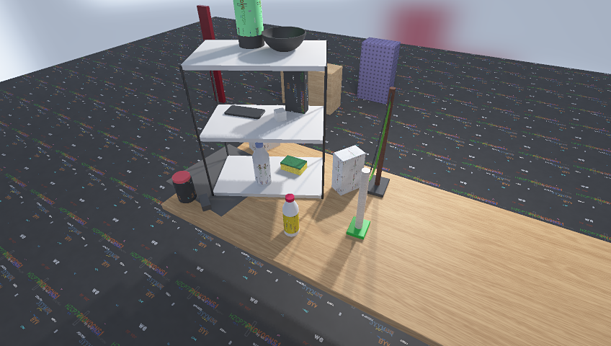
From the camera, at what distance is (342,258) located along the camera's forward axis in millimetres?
1054

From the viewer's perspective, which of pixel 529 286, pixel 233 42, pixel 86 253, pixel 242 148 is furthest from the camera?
pixel 86 253

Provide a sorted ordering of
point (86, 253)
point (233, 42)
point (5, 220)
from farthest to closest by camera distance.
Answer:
point (5, 220) → point (86, 253) → point (233, 42)

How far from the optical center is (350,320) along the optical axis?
5.247ft

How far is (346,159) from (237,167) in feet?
1.658

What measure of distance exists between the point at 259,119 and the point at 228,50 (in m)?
0.268

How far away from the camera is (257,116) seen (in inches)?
48.64

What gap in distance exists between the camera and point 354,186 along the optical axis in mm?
1306

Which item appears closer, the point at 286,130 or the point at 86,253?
the point at 286,130

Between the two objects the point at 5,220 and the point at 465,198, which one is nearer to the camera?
the point at 465,198

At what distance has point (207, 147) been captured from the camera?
2.834 metres

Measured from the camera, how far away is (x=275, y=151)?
1548mm

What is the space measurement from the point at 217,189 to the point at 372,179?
0.637 metres

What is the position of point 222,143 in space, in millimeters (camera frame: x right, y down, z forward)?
(-739, -259, 2877)

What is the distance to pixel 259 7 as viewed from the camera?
40.82 inches

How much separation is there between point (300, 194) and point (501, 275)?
72.2 cm

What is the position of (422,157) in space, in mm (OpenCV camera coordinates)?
(966, -128, 2676)

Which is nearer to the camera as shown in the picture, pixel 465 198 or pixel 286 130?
pixel 286 130

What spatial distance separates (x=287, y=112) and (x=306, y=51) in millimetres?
277

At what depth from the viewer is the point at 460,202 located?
1.251 m

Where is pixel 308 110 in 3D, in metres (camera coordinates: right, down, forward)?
(0.013, -0.247, 1.285)

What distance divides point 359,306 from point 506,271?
0.483 metres

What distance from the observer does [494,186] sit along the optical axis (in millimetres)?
2379
